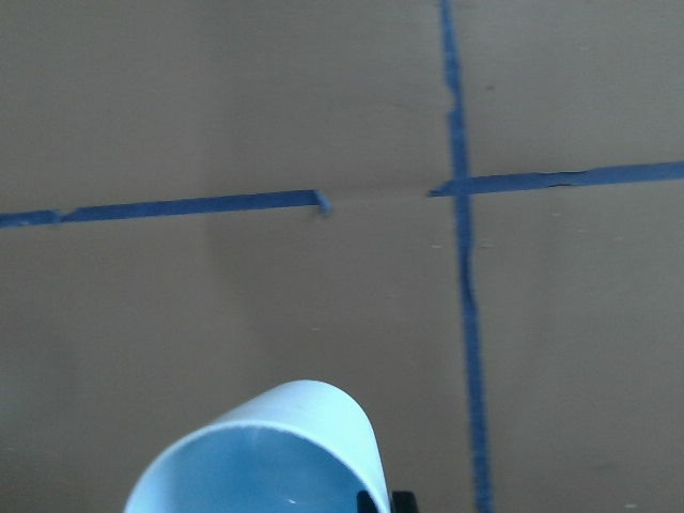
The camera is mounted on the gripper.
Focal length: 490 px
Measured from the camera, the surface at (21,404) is 34.4 cm away.
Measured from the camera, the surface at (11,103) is 33.9 cm away.
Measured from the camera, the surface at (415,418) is 30.4 cm away.
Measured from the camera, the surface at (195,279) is 32.3 cm away.
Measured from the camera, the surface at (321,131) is 30.8 cm away.
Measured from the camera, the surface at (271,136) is 31.3 cm away.
